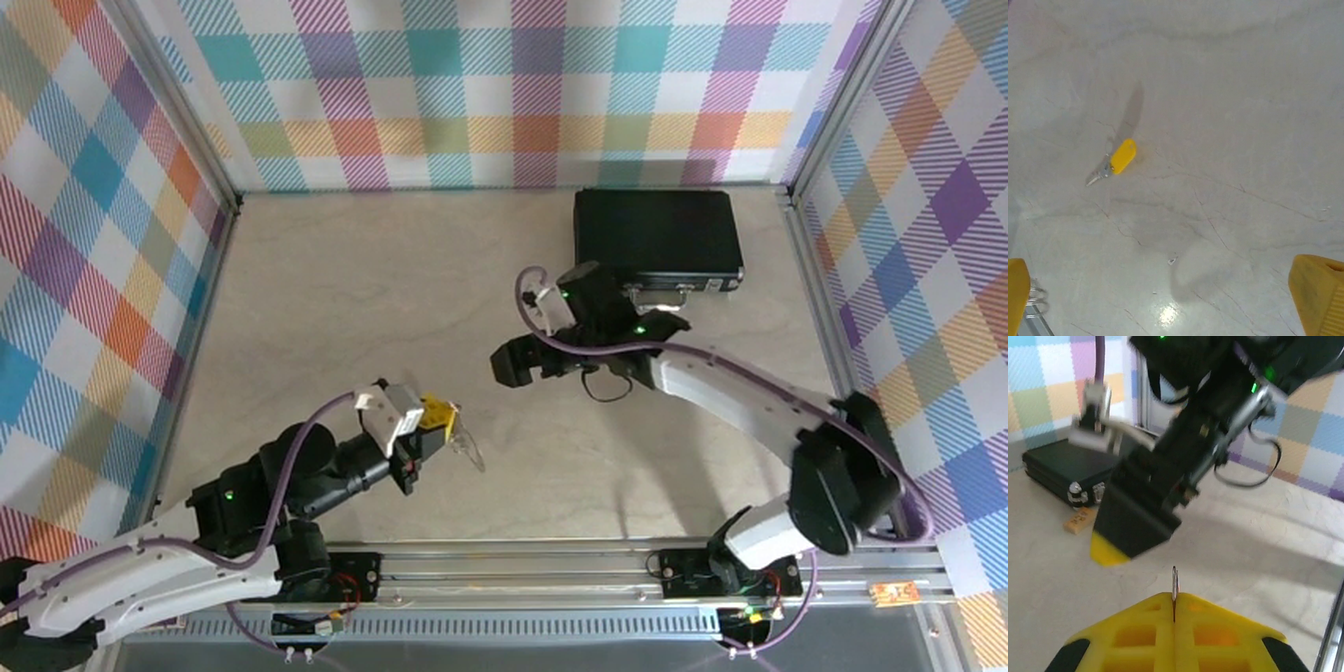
Q1. What is the distance between the spot at <1300, 213> and the spot at <1200, 230>, measured point to point? Measure in inches.
A1. roughly 3.3 inches

Q2. Determine whether the pale counter seen at <1248, 105> is located at a distance greater than 20 inches from the camera. Write 1 for yes and 0 for no.
A2. 0

Q3. Roughly how far is the small yellow-headed silver key seen at <1116, 159> from the pale counter seen at <1248, 105> in the actual scene? Measure in inches.
A3. roughly 5.7 inches

Q4. Between the spot at <1232, 211> and the small yellow-headed silver key seen at <1116, 159>, which is at greater depth?
A4. the small yellow-headed silver key seen at <1116, 159>

